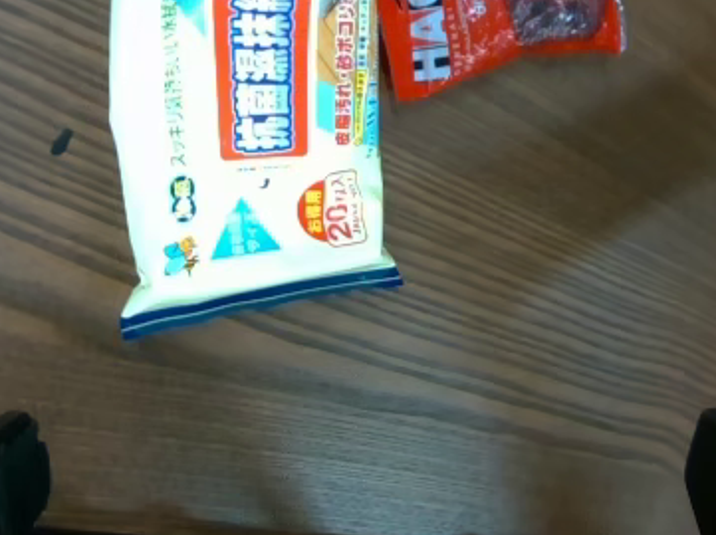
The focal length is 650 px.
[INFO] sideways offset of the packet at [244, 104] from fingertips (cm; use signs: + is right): -5.3
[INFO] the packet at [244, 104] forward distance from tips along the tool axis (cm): 20.3
